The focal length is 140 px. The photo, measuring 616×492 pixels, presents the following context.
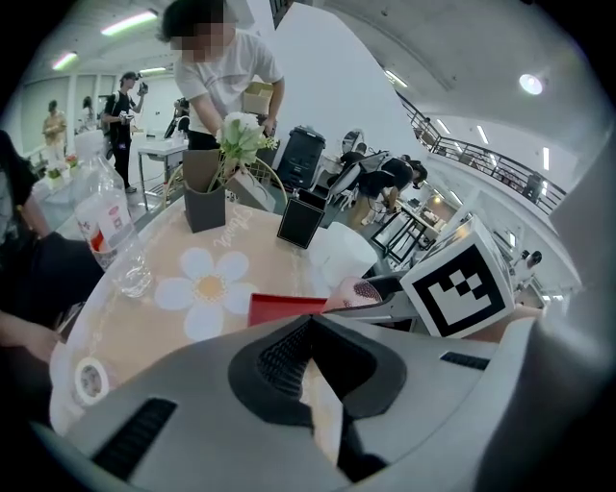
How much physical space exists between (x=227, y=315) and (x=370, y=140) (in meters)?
3.703

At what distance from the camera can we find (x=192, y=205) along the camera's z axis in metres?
0.241

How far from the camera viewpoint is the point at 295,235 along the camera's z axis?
358mm

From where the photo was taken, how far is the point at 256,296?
0.728 feet

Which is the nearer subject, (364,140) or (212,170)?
(212,170)

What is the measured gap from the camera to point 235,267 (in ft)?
0.852

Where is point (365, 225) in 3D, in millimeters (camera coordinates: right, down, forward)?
(1056, -361, 2603)

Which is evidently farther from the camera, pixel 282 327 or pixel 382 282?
pixel 382 282

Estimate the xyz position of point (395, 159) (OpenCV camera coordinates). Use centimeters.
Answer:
(86.3, -86.0, 120.4)

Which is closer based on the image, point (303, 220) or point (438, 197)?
point (303, 220)

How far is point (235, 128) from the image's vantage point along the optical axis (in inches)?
10.00

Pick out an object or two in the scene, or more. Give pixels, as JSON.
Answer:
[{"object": "cup", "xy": [360, 289]}]

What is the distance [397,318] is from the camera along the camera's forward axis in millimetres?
112

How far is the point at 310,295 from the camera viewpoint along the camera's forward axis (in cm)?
28.0

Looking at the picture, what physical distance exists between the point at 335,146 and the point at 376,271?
122.00 inches

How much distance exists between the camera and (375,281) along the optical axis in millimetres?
216

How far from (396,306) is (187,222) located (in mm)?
421

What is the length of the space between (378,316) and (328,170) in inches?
116.42
